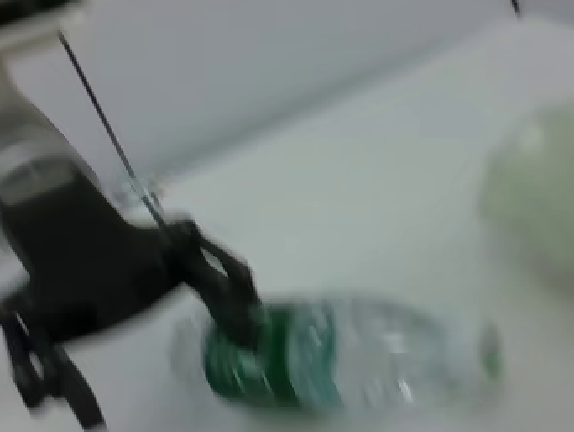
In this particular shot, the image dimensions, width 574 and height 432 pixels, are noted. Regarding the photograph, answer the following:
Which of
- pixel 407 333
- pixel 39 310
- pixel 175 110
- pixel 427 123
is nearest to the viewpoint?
pixel 39 310

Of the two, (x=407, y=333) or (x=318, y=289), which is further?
(x=318, y=289)

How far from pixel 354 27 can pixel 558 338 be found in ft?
1.693

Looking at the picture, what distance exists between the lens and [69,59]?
0.904m

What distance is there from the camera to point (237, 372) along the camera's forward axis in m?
0.517

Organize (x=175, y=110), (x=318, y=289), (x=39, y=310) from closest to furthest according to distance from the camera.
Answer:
(x=39, y=310) < (x=318, y=289) < (x=175, y=110)

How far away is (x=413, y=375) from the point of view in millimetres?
483

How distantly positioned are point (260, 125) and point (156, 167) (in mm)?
106

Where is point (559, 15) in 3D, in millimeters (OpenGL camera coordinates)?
(247, 181, -918)

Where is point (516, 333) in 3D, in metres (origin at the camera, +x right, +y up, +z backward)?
(0.119, -0.061, -0.523)

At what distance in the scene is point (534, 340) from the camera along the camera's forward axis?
0.513 metres

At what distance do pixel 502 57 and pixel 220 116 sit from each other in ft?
0.868

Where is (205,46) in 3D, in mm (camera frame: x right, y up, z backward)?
(-74, 154, -930)

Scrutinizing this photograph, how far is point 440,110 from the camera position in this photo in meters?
0.833

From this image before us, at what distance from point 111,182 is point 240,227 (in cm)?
22.4

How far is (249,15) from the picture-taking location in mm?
930

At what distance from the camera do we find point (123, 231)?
430 millimetres

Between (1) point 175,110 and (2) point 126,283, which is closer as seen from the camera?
(2) point 126,283

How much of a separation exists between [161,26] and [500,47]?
304 mm

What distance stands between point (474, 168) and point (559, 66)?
16.5cm

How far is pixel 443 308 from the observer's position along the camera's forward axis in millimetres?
567

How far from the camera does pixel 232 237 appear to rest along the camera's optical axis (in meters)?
0.760
